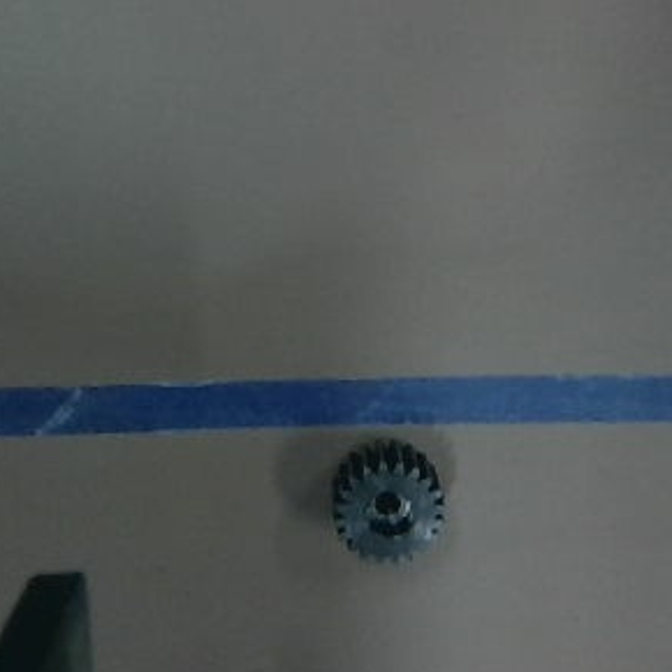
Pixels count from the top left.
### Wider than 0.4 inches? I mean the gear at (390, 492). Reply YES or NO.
YES

